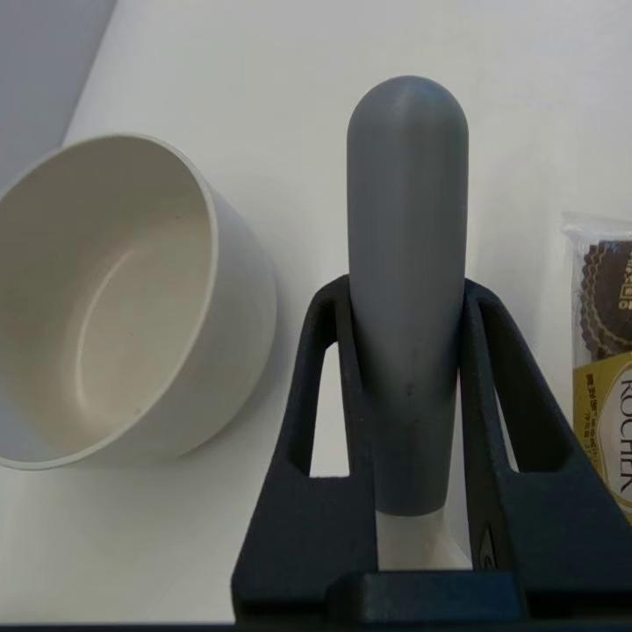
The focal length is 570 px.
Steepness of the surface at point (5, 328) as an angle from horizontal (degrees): 84
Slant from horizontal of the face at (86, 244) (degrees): 77
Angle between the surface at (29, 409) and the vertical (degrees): 4
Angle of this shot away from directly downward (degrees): 31
